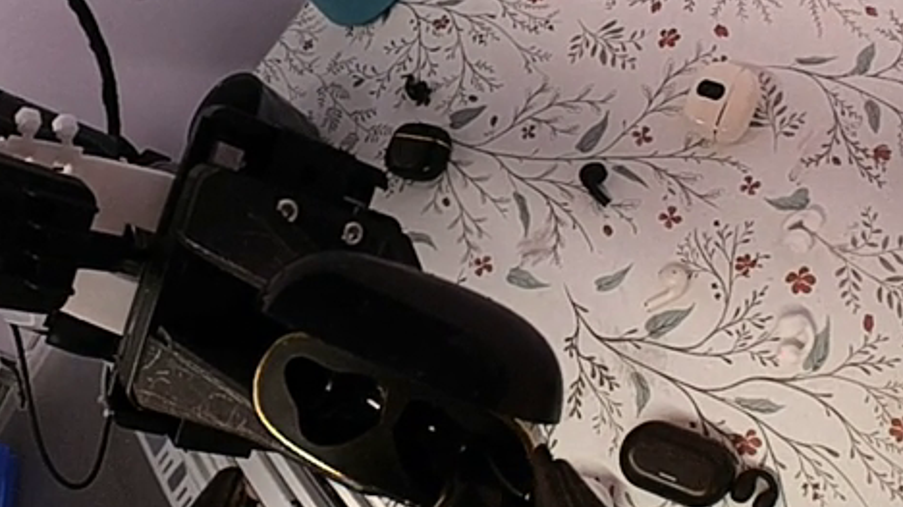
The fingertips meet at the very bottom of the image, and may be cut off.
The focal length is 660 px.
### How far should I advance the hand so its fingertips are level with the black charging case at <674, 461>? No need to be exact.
Approximately 14 centimetres

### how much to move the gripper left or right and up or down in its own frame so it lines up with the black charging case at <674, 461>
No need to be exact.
15 centimetres to the right and 19 centimetres down

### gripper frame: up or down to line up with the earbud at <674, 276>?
Down

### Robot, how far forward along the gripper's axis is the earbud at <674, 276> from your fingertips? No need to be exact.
Approximately 23 centimetres

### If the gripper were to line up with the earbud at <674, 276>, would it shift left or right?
Right

